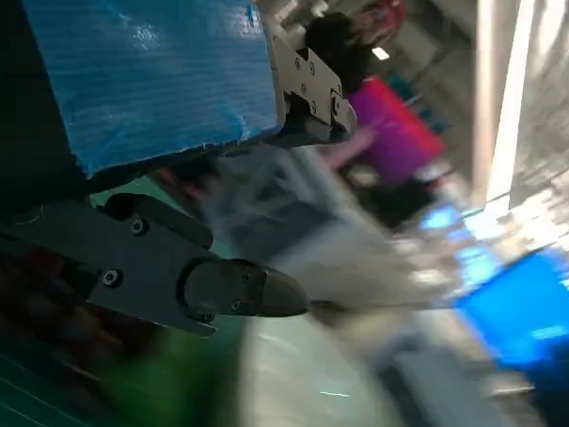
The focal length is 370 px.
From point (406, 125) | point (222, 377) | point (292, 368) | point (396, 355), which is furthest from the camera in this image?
point (406, 125)

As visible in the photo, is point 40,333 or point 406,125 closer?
point 40,333

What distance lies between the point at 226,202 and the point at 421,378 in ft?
4.00

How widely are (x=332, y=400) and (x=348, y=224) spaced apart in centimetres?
140.6

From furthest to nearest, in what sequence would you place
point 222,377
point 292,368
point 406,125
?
1. point 406,125
2. point 292,368
3. point 222,377

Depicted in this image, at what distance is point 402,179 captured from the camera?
6.658ft

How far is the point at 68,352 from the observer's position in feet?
0.69

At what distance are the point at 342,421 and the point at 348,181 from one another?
70.62 inches

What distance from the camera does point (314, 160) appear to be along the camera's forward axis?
5.759ft

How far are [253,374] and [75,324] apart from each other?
0.615 ft

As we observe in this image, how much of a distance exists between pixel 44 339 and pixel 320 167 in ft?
5.24

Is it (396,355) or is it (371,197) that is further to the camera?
(371,197)

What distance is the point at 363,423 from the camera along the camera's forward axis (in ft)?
1.36

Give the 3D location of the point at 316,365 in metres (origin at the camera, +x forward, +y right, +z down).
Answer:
(0.444, 0.039, 0.184)

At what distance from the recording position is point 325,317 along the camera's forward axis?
2.83m

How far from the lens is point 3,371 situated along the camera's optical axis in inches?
7.15

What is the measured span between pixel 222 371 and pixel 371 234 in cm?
175.5

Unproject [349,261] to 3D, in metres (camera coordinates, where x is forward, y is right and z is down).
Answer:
(2.196, 0.387, 0.289)

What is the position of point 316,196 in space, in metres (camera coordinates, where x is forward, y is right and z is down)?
(1.805, 0.157, -0.085)

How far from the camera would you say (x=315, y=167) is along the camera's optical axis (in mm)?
1729

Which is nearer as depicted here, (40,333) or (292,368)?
(40,333)

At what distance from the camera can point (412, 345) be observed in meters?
1.32

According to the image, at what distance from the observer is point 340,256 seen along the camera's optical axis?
2097 mm
